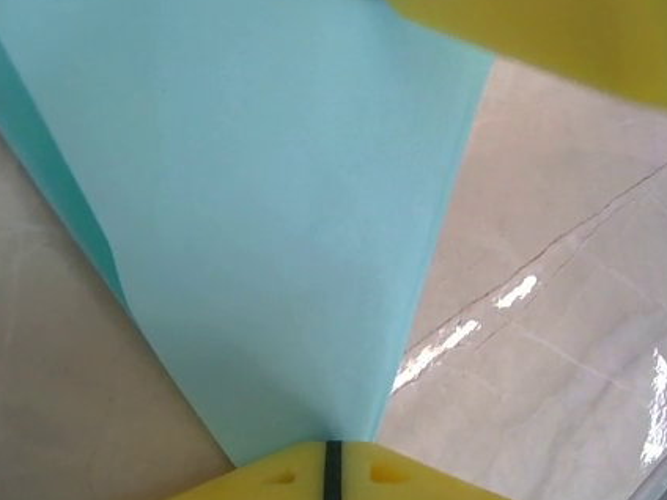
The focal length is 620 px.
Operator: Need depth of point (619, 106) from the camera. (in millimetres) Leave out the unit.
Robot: 118
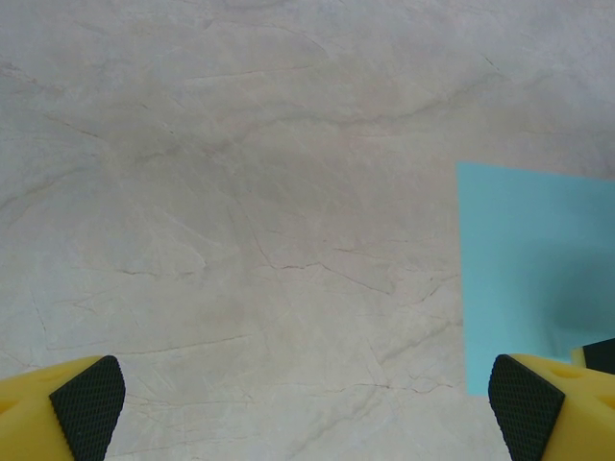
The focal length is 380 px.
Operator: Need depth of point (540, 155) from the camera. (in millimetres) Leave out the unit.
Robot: 344
